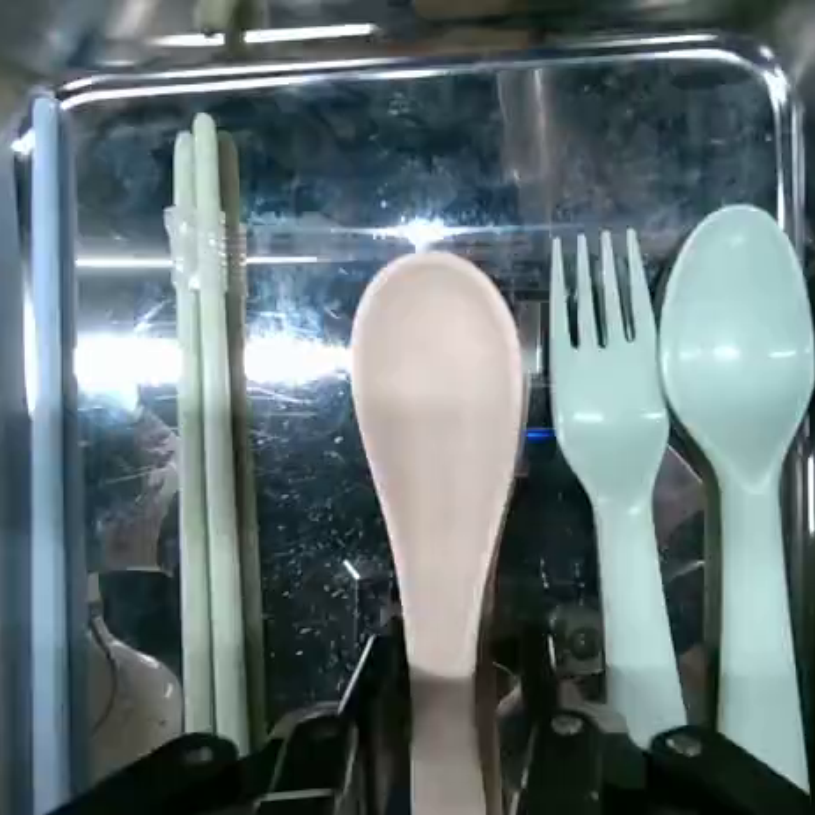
pixel of the pinkish-white spoon: (435, 425)
end effector aim correction toward the pale fork at (613, 460): right by 32 millimeters and up by 48 millimeters
